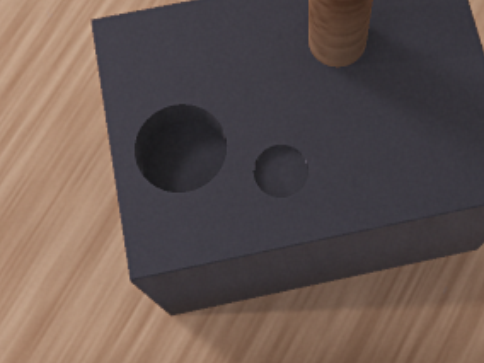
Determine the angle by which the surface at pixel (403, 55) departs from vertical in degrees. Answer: 90 deg.
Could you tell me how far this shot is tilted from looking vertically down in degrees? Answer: 15 deg.
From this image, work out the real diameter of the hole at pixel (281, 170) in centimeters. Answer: 1.5 centimeters.
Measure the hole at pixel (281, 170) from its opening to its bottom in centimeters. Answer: 0.3 centimeters.
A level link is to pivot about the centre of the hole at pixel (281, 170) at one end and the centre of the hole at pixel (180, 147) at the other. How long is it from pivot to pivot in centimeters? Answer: 2.8 centimeters.
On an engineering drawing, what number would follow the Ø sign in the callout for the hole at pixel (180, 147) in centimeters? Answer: 2.5 centimeters.
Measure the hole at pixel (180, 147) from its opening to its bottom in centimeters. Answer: 1.4 centimeters.
